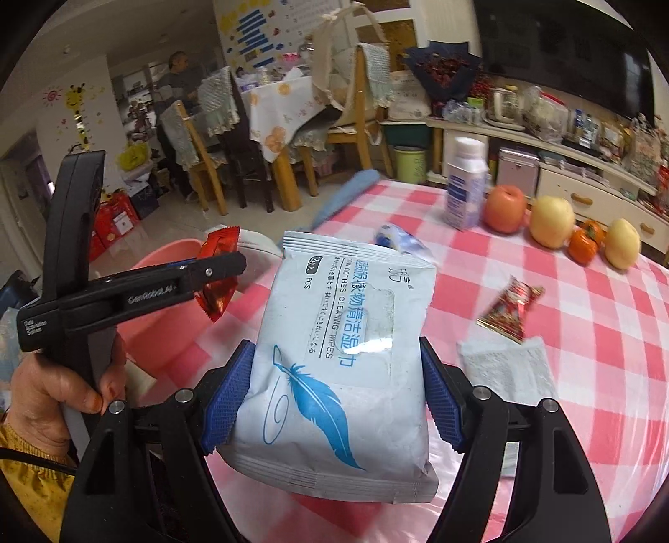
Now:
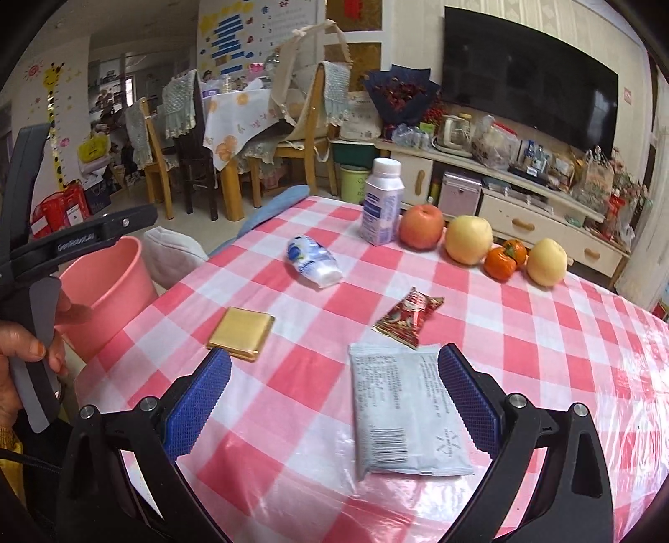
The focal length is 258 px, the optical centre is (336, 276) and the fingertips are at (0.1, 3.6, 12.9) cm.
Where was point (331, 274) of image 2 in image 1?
[429, 266]
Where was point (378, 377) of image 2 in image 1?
[492, 378]
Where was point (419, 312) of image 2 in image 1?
[524, 304]
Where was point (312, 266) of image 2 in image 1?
[407, 257]
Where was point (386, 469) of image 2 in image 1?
[506, 472]
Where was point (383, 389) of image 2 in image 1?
[499, 390]
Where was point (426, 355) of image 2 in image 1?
[532, 349]
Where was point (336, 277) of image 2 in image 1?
[434, 269]
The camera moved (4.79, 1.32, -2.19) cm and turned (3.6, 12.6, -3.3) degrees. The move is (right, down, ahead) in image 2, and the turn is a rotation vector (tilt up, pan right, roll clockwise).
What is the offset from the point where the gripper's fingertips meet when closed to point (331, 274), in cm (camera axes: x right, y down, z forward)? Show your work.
In image 1: (429, 266)
Lens distortion: too large to triangulate
Estimated depth ≈ 31.9 cm
Right of the camera = (x - centre x) × depth / focal length = (331 - 336) × 31.9 / 258 = -0.6 cm
Down from the camera = (y - centre y) × depth / focal length = (274 - 276) × 31.9 / 258 = -0.2 cm
From the fingertips = (right, down, depth) - fingertips = (-0.6, -0.2, 31.9) - (0.1, 3.6, 12.9) = (-0.7, -3.8, 19.0) cm
Would the fingertips close on that exact spot? no
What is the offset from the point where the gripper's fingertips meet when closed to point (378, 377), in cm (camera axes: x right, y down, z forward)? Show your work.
In image 1: (492, 378)
Lens distortion: too large to triangulate
Estimated depth ≈ 21.6 cm
Right of the camera ≈ 3.7 cm
Down from the camera ≈ 9.1 cm
From the fingertips = (right, down, depth) - fingertips = (3.7, 9.1, 21.6) - (0.1, 3.6, 12.9) = (3.6, 5.5, 8.7) cm
Would the fingertips close on that exact spot? no
